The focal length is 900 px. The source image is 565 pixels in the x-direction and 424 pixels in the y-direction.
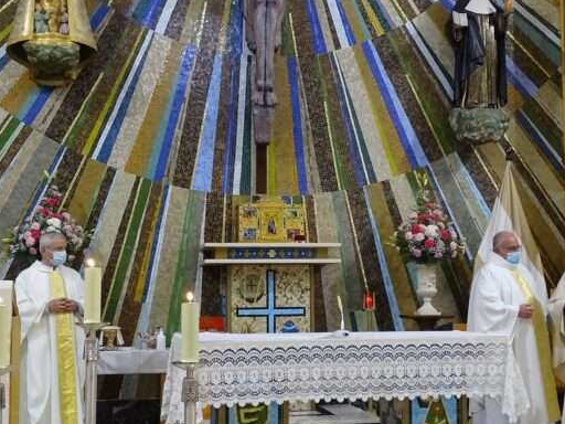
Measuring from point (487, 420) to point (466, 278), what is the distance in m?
1.87

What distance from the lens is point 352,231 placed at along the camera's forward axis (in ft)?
29.2

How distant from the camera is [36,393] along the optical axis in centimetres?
679

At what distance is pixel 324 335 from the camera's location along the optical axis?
593cm

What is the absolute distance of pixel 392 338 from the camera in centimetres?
585

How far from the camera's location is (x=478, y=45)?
870 centimetres

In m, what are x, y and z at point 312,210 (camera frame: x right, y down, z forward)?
(0.30, -0.02, 8.88)

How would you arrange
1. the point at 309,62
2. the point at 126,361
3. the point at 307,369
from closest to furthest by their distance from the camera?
the point at 307,369, the point at 126,361, the point at 309,62

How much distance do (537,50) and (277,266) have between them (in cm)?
353

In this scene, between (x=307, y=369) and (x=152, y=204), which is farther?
(x=152, y=204)

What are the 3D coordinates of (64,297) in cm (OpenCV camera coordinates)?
(-172, 68, 708)

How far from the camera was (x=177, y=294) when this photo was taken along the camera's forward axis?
8.53m

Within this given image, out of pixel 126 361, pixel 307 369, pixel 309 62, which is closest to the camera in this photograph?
pixel 307 369

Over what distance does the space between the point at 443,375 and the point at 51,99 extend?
15.3 ft

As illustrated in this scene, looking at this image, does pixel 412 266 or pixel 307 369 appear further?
pixel 412 266

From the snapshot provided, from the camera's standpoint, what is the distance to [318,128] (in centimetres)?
906

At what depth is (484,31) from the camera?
872 cm

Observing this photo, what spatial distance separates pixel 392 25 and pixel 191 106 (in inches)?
88.0

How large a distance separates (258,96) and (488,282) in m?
2.91

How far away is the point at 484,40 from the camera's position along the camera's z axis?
8.72 metres

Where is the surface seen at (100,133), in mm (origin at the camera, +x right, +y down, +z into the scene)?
(-1730, -751, 8554)

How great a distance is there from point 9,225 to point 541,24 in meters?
5.65

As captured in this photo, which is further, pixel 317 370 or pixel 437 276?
pixel 437 276
